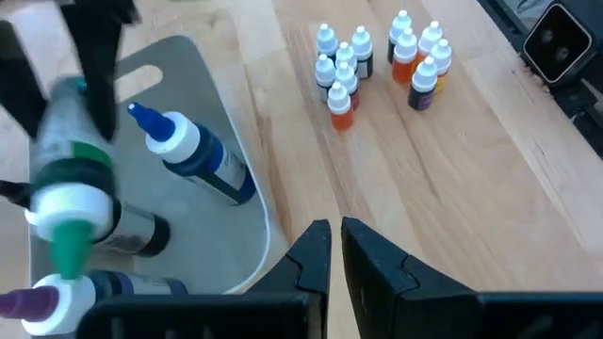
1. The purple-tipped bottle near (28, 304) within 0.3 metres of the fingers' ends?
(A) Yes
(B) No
(A)
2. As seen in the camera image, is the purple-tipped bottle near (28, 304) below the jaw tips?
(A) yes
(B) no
(A)
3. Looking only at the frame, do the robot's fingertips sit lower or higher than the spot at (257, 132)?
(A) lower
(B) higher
(A)
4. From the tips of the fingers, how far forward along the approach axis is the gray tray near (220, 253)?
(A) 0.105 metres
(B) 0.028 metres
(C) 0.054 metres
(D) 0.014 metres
(A)
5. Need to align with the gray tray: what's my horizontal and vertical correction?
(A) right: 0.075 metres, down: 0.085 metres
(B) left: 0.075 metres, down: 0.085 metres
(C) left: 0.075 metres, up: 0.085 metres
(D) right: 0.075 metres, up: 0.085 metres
(B)
